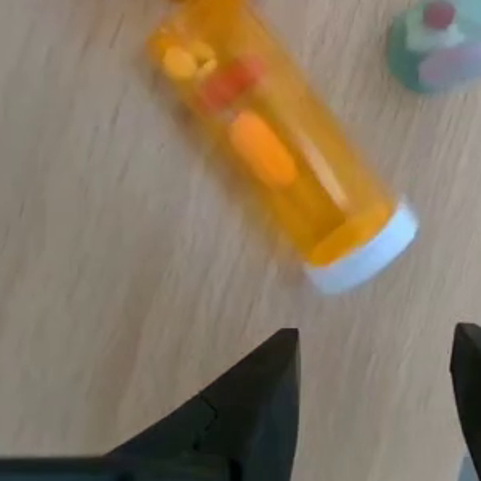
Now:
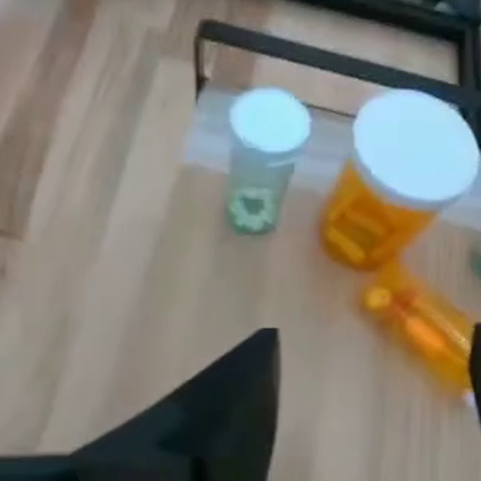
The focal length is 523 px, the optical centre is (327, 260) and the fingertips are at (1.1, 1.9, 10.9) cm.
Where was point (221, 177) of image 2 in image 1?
out of view
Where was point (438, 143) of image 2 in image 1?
out of view
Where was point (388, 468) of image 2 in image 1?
[140, 371]
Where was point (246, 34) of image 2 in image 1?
out of view
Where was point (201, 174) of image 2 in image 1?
out of view
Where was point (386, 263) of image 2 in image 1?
out of view
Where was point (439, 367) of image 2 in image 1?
[279, 210]
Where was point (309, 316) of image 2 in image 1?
[35, 61]
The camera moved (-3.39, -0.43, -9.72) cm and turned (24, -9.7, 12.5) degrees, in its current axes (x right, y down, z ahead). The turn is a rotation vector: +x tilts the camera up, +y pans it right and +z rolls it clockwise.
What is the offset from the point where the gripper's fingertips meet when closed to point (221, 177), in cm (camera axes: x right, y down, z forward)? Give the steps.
Match in image 1: out of view, so can't triangulate
Estimated depth ≈ 22.5 cm
Right of the camera = (x − centre x) × depth ÷ focal length = (221 − 327) × 22.5 ÷ 523 = -4.6 cm
Down from the camera = (y − centre y) × depth ÷ focal length = (177 − 260) × 22.5 ÷ 523 = -3.6 cm
From the fingertips = (right, down, depth) − fingertips = (-4.6, -3.6, 22.5) − (1.1, 1.9, 10.9) = (-5.7, -5.5, 11.6) cm
Between the fingers? no
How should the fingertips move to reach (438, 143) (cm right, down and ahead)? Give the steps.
Match in image 1: out of view, so can't triangulate
Estimated depth ≈ 17.5 cm
Right of the camera = (x − centre x) × depth ÷ focal length = (438 − 327) × 17.5 ÷ 523 = 3.7 cm
Down from the camera = (y − centre y) × depth ÷ focal length = (143 − 260) × 17.5 ÷ 523 = -3.9 cm
From the fingertips = (right, down, depth) − fingertips = (3.7, -3.9, 17.5) − (1.1, 1.9, 10.9) = (2.6, -5.8, 6.6) cm
Between the fingers? no
